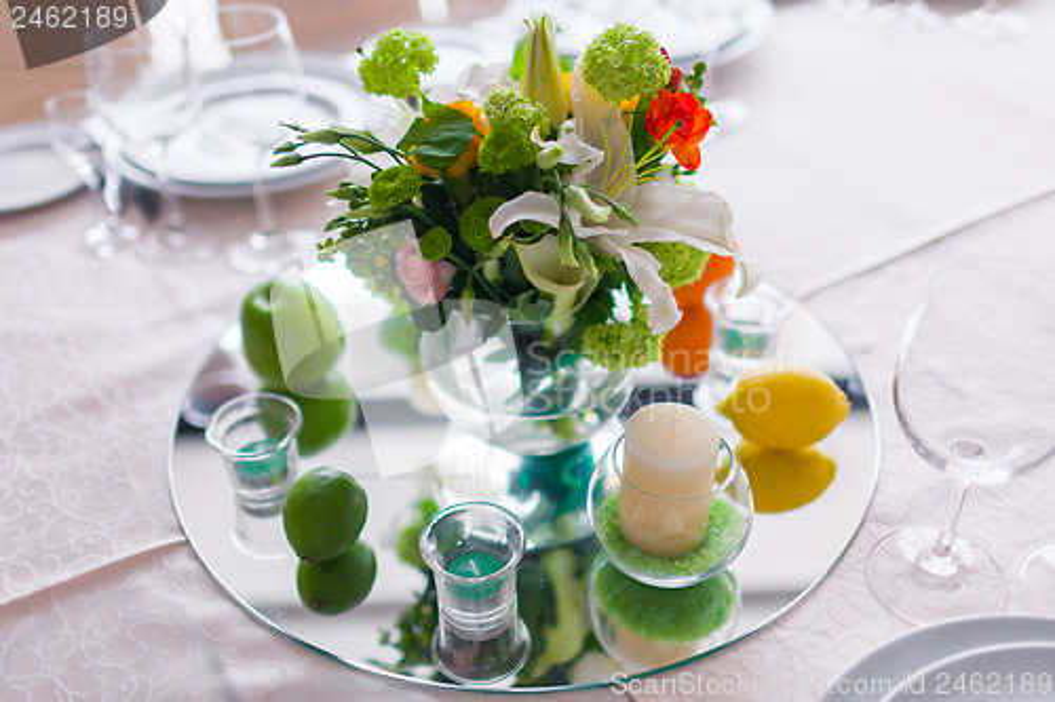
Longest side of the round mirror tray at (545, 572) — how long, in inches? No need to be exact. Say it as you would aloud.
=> eighteen inches
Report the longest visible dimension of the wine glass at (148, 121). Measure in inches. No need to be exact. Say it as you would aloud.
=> eight inches
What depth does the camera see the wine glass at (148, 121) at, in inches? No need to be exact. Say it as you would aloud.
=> fifty-two inches
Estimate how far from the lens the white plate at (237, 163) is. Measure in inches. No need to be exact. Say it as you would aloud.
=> fifty-five inches
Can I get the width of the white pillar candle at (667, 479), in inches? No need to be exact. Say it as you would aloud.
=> two inches
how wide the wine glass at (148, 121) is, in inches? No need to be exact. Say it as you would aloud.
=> three inches
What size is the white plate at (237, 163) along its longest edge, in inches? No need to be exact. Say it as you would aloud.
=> nine inches
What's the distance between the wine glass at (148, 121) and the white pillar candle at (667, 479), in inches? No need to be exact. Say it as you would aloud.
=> twenty-three inches
